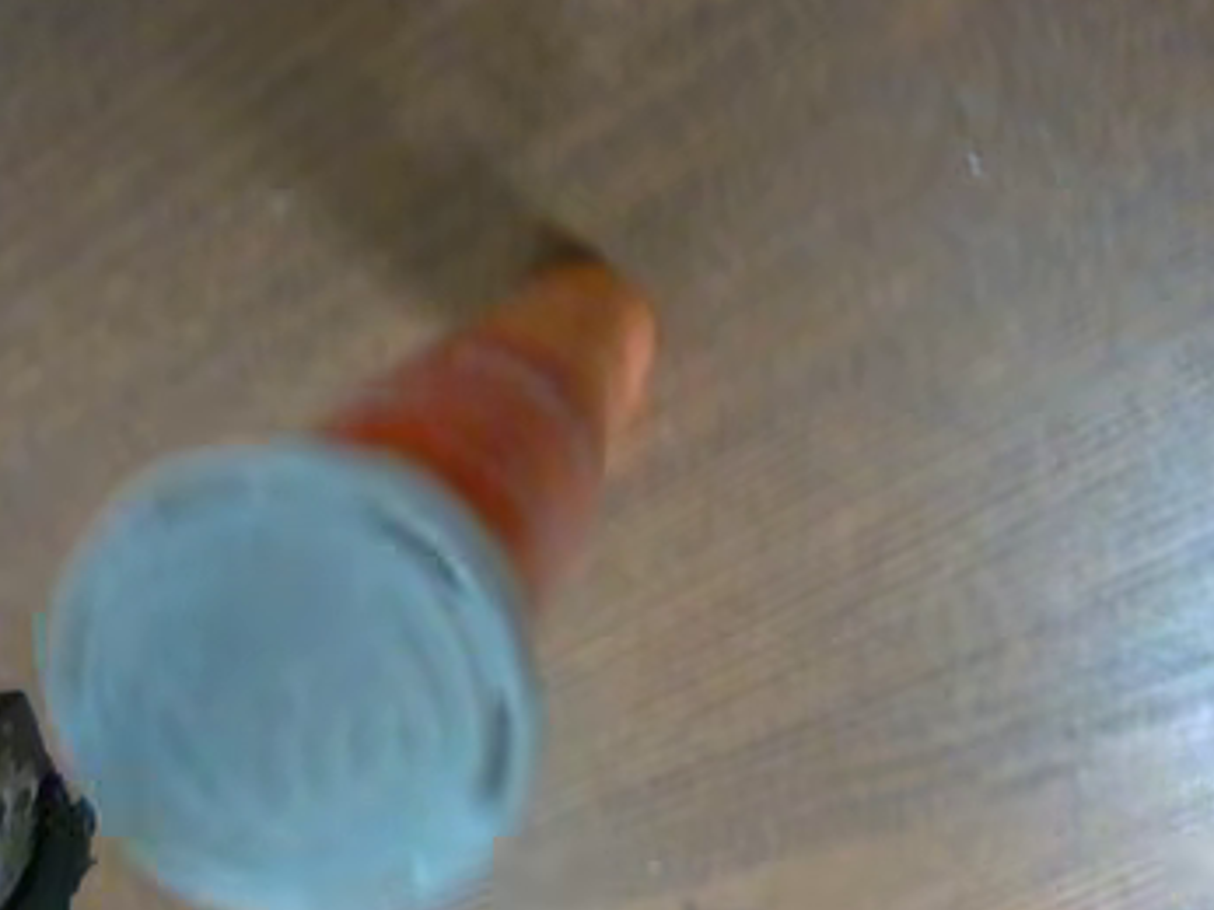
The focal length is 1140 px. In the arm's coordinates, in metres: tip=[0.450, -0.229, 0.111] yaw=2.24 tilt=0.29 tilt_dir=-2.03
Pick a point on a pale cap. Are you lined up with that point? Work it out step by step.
Pale cap: pixel (306, 677)
Spot straight below the gripper: (679, 429)
Error right in the image ≈ -0.017 m
Error up in the image ≈ 0.016 m, after correcting for the viewing angle (in raw pixels, the point is below the landing spot)
Image right, in the arm's axes = (cos(yaw), sin(yaw)) = (cos(2.24), sin(2.24)) = (-0.620, 0.784)
Image up, in the arm's axes = (-sin(yaw), cos(yaw)) = (-0.784, -0.620)
Move = error right × image right + error up × image up = -0.017 × (-0.620, 0.784) + 0.016 × (-0.784, -0.620) = (-0.002, -0.023) m
New position = tip + move = (0.450, -0.229) + (-0.002, -0.023) = (0.448, -0.252) m
Distance to move = √((-0.002)² + (-0.023)²) = 0.023 m
Lined up (within 0.02 m)? 0.023 ≥ 0.02, so no
